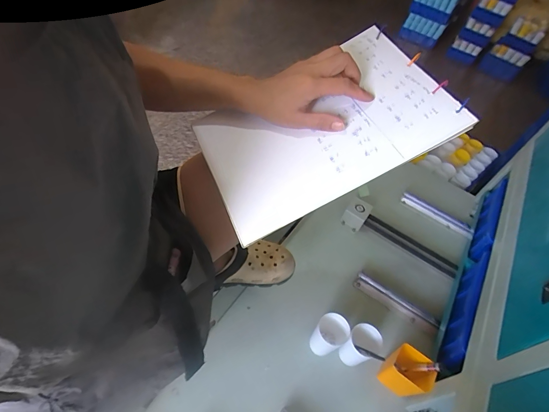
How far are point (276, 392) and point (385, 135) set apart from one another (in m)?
0.54

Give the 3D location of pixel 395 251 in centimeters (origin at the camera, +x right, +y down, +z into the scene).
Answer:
(32.8, 12.5, 87.0)

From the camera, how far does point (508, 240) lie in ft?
2.27

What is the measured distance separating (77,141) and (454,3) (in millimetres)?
2843

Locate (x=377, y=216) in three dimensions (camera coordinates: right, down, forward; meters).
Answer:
(0.294, 0.030, 0.921)

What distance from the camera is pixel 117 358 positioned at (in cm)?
35.2

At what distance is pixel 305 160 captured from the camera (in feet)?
1.27

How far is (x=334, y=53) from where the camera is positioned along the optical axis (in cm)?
38.3

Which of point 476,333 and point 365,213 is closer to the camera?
point 476,333

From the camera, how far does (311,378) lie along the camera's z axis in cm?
67.0

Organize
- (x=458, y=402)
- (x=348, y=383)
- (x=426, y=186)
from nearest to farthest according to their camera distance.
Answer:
(x=458, y=402) < (x=348, y=383) < (x=426, y=186)

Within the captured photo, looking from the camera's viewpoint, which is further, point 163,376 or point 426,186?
point 426,186

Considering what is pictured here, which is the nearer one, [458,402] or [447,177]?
[458,402]

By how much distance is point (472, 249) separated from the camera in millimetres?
833

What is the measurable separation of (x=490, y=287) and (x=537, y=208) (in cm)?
18.9

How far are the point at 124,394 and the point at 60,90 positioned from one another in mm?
355

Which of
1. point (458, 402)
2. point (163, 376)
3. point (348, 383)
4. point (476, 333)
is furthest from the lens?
point (348, 383)

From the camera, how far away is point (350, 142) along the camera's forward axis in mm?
378

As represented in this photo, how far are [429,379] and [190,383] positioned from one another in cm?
45.3

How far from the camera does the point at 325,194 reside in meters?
0.35

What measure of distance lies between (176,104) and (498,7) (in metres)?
2.71

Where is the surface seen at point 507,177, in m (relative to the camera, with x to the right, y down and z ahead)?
(0.616, -0.075, 0.850)

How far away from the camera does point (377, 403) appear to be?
0.65m
